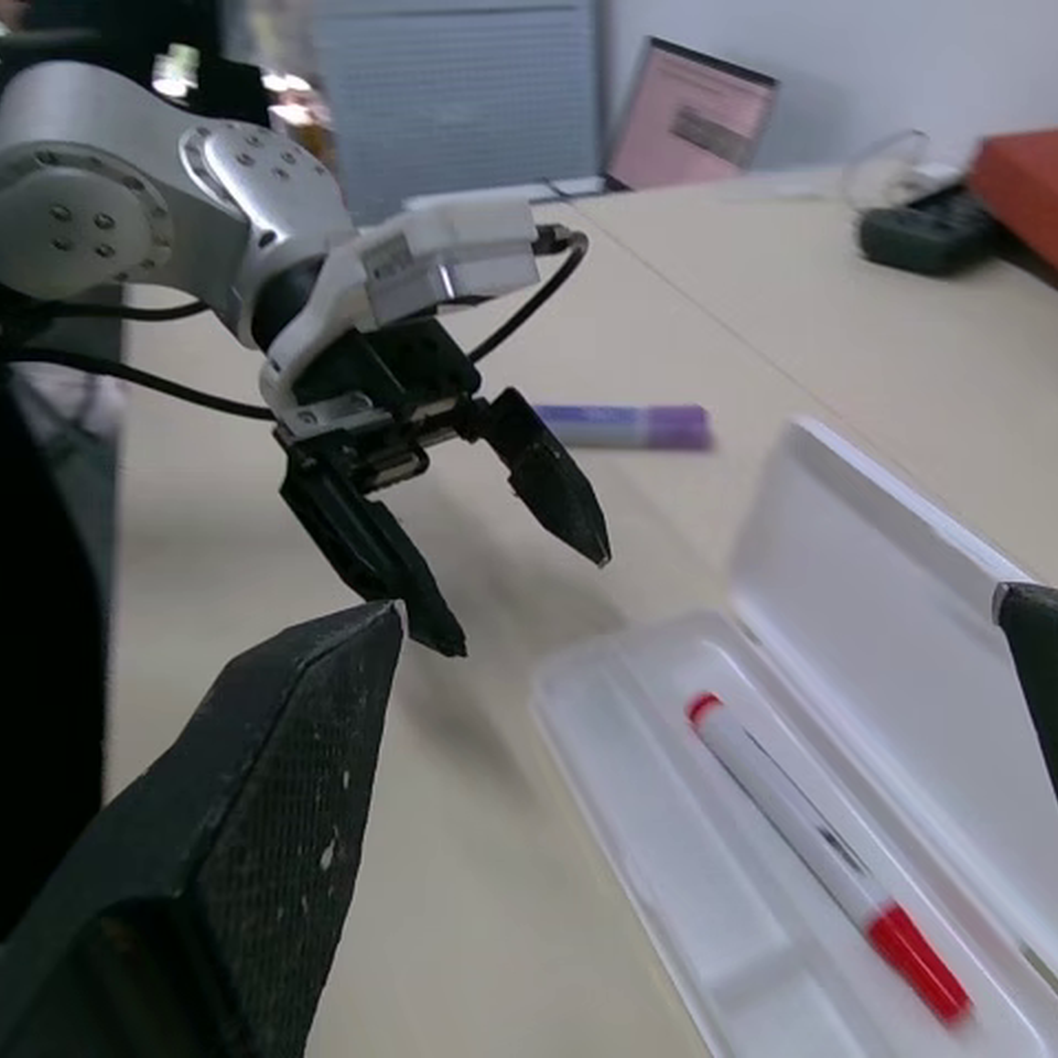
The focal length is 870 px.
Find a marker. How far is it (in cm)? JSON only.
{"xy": [814, 838], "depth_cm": 29.0}
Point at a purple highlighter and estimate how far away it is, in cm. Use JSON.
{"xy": [677, 428], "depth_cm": 48.7}
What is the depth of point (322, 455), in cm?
27.7
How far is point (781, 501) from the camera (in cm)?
33.1
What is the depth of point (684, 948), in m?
0.26
